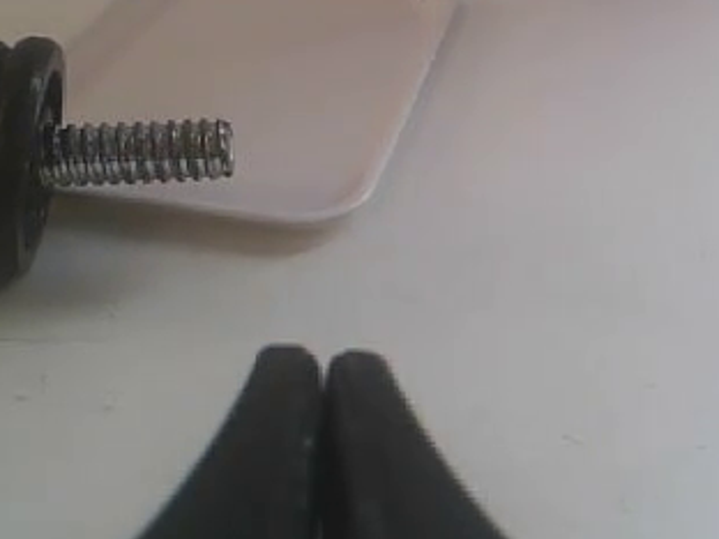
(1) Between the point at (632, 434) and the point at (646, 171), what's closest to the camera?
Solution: the point at (632, 434)
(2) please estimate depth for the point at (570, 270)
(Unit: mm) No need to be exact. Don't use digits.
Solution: four hundred fifty-four millimetres
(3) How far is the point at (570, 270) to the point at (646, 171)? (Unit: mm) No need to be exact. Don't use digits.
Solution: eighty-three millimetres
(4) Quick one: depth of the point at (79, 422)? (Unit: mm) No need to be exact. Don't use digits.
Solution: three hundred ninety-one millimetres
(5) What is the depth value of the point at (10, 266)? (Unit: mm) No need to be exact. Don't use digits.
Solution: four hundred twenty-eight millimetres
